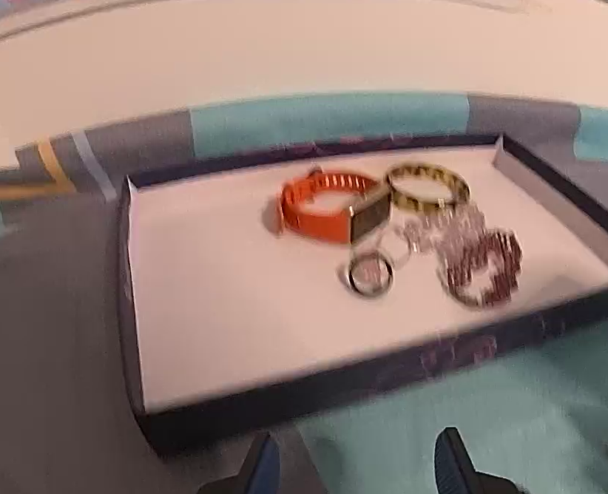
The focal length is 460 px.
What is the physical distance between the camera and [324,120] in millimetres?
371

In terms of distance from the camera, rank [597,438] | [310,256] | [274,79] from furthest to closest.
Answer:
1. [274,79]
2. [310,256]
3. [597,438]

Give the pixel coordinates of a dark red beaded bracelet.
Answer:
(487,272)

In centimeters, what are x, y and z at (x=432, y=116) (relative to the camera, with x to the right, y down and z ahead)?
(11.5, -12.4, 39.9)

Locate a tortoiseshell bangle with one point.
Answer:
[426,191]

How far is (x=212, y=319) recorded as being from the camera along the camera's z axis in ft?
0.701

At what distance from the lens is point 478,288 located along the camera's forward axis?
0.765 ft

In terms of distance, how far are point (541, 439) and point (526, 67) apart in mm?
403

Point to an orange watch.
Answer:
(313, 208)

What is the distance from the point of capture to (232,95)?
355 millimetres

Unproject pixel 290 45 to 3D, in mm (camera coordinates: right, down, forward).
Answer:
(-14, -166, 348)

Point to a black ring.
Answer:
(370, 276)

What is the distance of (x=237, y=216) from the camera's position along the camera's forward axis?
285 millimetres

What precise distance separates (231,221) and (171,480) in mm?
167

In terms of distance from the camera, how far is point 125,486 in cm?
14.4

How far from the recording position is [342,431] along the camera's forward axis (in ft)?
0.544

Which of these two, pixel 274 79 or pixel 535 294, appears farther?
pixel 274 79

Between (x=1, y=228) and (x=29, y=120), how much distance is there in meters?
0.087

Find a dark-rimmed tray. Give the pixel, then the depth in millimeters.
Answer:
(405, 372), 171 millimeters

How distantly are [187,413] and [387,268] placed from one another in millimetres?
129

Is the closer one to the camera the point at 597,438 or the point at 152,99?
the point at 597,438

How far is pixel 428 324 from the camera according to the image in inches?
8.36
